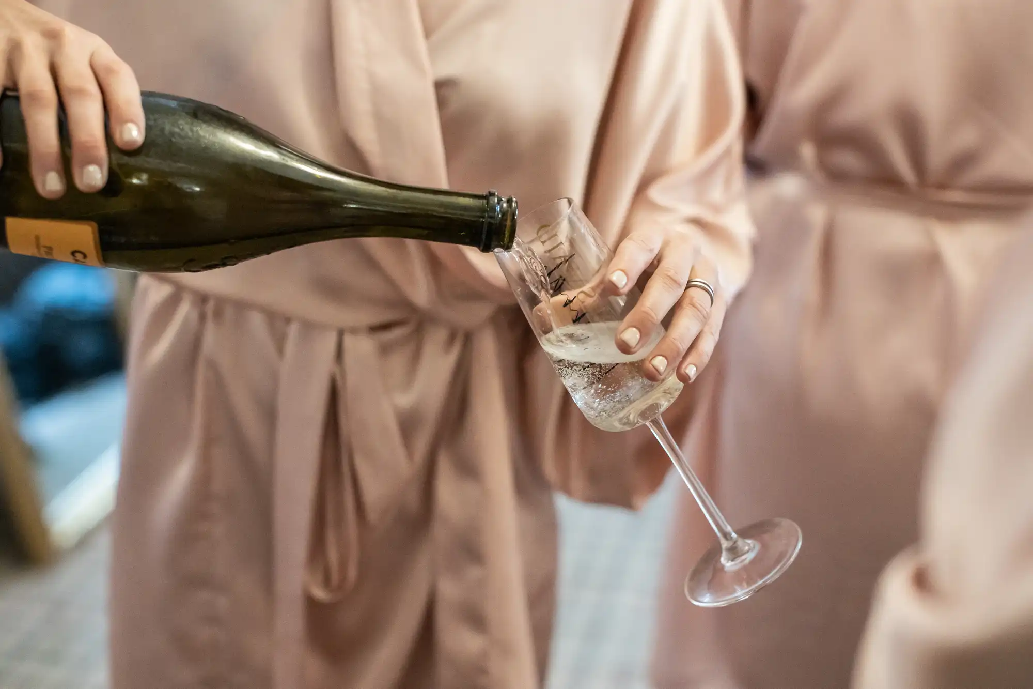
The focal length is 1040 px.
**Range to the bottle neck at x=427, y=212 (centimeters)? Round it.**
Approx. 48 cm.

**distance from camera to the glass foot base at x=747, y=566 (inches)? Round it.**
Approx. 21 in.

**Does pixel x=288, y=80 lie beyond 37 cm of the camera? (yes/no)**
Yes.

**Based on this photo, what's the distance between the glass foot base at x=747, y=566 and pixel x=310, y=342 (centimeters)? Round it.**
Approx. 26 cm.

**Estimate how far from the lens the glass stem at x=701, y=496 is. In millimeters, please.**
Approx. 536 mm.

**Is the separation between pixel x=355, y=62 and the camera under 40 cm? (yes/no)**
No.

